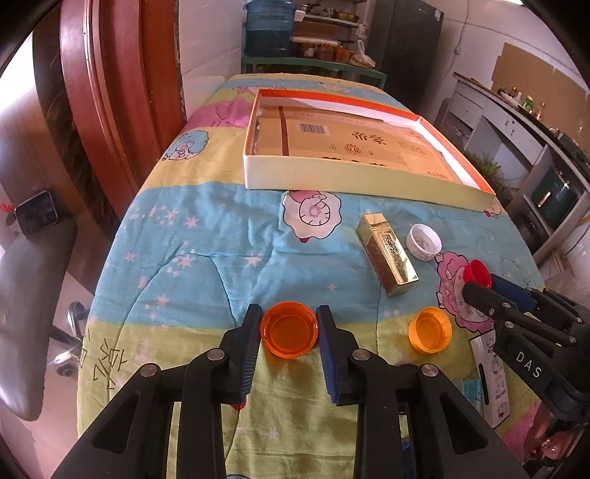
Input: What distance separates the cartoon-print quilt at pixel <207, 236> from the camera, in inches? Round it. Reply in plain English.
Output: The estimated depth of the cartoon-print quilt at pixel <207, 236> from the camera is 6 inches.
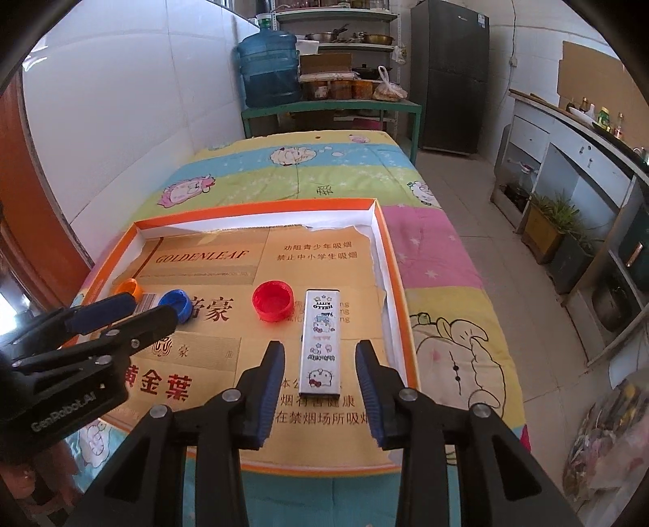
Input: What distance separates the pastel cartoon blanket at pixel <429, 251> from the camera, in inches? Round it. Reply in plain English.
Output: The estimated depth of the pastel cartoon blanket at pixel <429, 251> from the camera is 9 inches.
